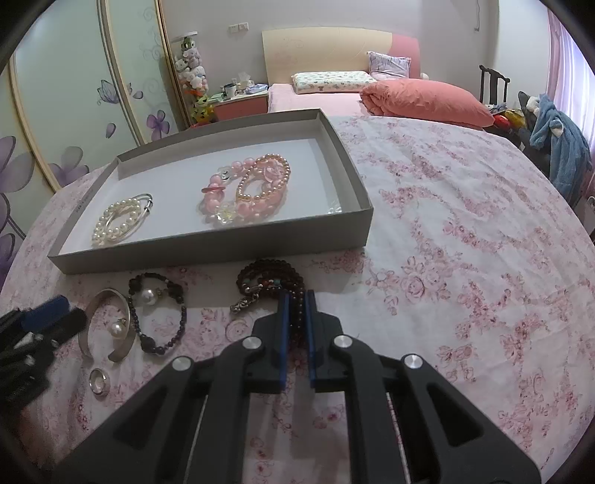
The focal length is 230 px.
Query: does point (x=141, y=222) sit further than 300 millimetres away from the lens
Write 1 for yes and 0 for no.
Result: 0
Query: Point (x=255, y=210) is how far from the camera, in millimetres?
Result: 179 millimetres
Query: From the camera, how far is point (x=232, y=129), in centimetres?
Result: 27.1 centimetres
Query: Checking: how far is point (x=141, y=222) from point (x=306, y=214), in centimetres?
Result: 16.9 centimetres
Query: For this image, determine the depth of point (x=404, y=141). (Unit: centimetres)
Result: 26.0 centimetres
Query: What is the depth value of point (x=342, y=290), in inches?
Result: 5.3 inches
